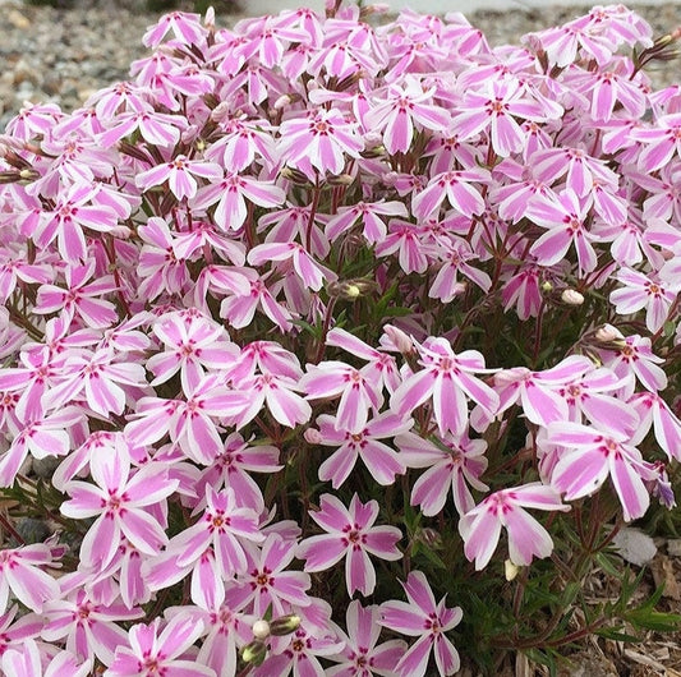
Prompt: How far away does the five-petaled flower at (x=349, y=542) sit from the point where this was shot? Tell me briefly.
Response: I'd say 0.281 meters.

Prompt: How wide must the gripper open to fit around the pink and white flower at (x=512, y=521)? Tell me briefly.
Response: Maybe 0.019 meters.

Prompt: Which of these is closer to the viewer: the small stone at (x=634, y=546) or the green leaf at (x=615, y=634)? Tell me briefly.
Response: The green leaf, by the look of it.

